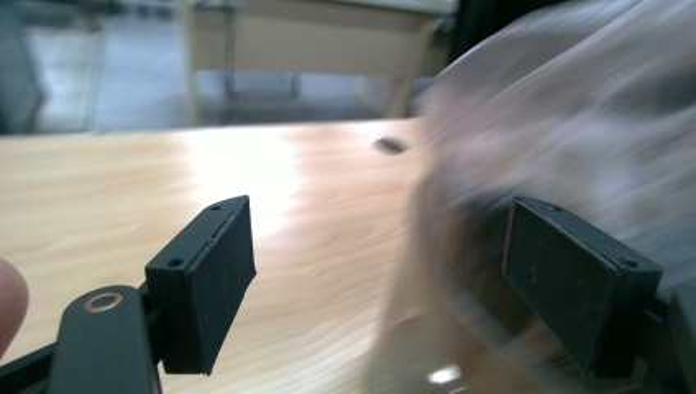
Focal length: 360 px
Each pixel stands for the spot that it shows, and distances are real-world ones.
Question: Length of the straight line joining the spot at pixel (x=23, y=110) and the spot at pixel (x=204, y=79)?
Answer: 0.98m

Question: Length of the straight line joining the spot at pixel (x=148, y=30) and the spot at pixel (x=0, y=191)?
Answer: 2.84m

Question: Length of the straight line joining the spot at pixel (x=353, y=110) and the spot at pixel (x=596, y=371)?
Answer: 2.24m

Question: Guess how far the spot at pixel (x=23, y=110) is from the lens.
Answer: 1.31m

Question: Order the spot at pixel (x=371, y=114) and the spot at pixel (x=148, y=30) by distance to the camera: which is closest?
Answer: the spot at pixel (x=371, y=114)

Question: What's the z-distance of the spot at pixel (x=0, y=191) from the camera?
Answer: 0.34m

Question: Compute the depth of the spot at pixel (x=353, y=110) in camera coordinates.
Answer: 2.23m

